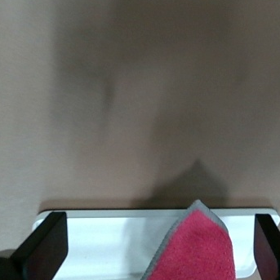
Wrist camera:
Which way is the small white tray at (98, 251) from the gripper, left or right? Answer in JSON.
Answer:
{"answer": "left"}
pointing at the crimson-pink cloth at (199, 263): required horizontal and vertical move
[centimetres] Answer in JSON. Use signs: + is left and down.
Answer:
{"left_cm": -2.3, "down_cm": 6.6}
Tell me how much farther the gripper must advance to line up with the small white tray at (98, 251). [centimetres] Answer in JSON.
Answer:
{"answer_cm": 13.2}
